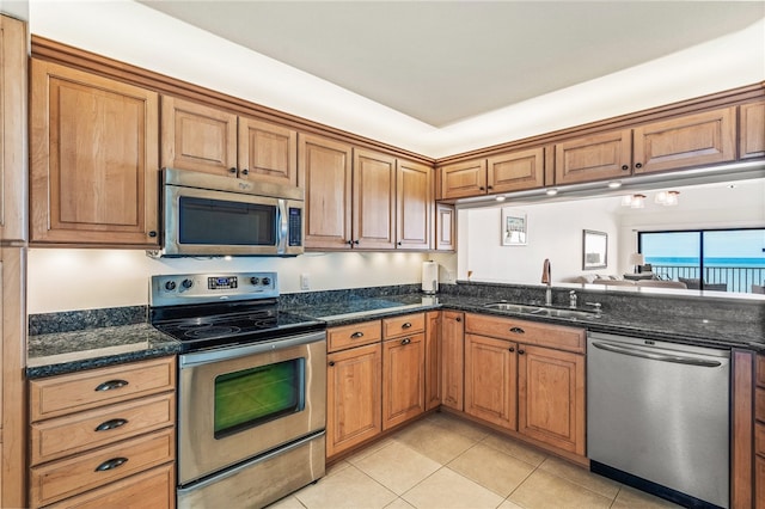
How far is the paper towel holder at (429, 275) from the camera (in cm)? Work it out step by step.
Opposite edges: (430, 260), (430, 294)
True size ≈ 35.3 cm
Size in the image = 294 - 260 = 34 px
Focal length ≈ 360 px
Distance from the camera = focal length * true size / size in the image = 360 * 35.3 / 34 = 373.8 cm
